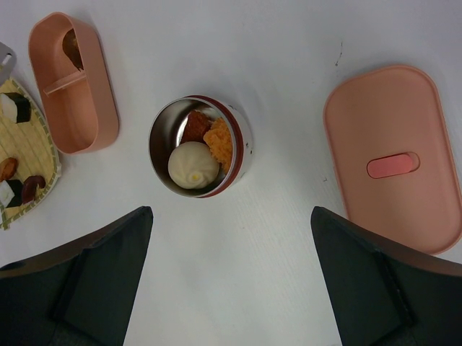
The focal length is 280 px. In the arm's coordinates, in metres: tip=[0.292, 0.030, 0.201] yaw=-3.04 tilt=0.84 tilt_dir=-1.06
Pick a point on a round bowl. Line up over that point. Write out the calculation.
Round bowl: at (167, 129)
Spot straight below the gripper: (300, 174)
Error right in the picture ≈ -0.149 m
Error up in the picture ≈ 0.053 m
Picture right, in the arm's axes = (cos(yaw), sin(yaw)) = (cos(-3.04), sin(-3.04)) = (-0.995, -0.101)
Picture up, in the arm's axes = (-sin(yaw), cos(yaw)) = (0.101, -0.995)
Move = error right × picture right + error up × picture up = -0.149 × (-0.995, -0.101) + 0.053 × (0.101, -0.995) = (0.154, -0.038) m
New position = tip + move = (0.292, 0.030) + (0.154, -0.038) = (0.446, -0.008) m
Distance to move = √(0.154² + (-0.038)²) = 0.159 m
Lined up to begin with (within 0.02 m)? 0.159 ≥ 0.02, so no
